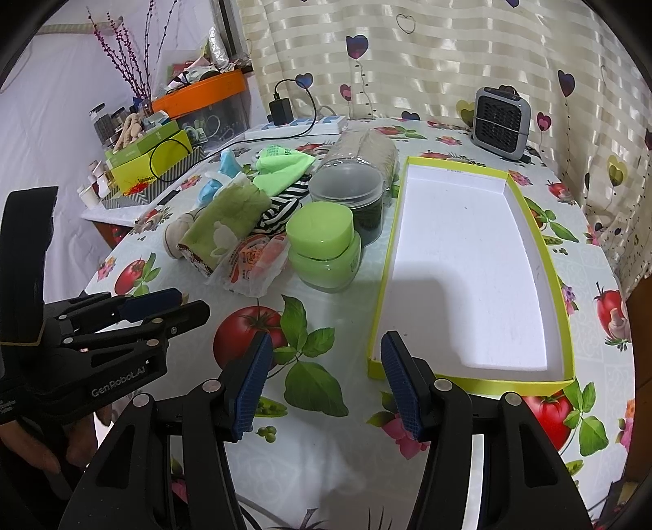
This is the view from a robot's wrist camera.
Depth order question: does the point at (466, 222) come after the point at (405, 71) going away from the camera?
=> No.
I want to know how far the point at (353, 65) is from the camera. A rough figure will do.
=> Approx. 44 cm.
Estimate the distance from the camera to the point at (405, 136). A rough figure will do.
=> Approx. 44 cm.
